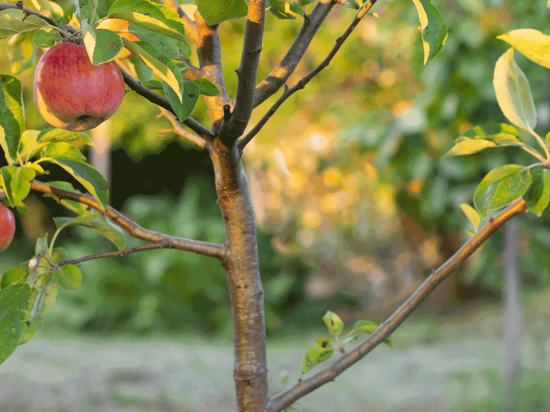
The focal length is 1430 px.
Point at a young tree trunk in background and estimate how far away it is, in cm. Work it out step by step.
Location: (511, 310)
Endpoints: (510, 409), (511, 219)
Size in pixels = √((511 - 510)² + (409 - 219)²) = 190 px
Actual size ≈ 45.8 cm
Depth = focal length × actual size / size in pixels = 1430 × 45.8 / 190 = 344.7 cm
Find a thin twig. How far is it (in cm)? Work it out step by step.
Location: (111, 254)
Endpoints: (58, 264), (162, 243)
Size in pixels = √((162 - 58)² + (264 - 243)²) = 106 px
Actual size ≈ 9.7 cm
Depth = focal length × actual size / size in pixels = 1430 × 9.7 / 106 = 130.9 cm
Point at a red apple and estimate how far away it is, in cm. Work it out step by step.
Location: (76, 88)
Endpoints: (35, 66), (115, 111)
Size in pixels = √((115 - 35)² + (111 - 66)²) = 92 px
Actual size ≈ 8.1 cm
Depth = focal length × actual size / size in pixels = 1430 × 8.1 / 92 = 125.9 cm
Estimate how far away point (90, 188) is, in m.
1.296
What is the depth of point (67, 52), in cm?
126.0
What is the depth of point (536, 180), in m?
1.320
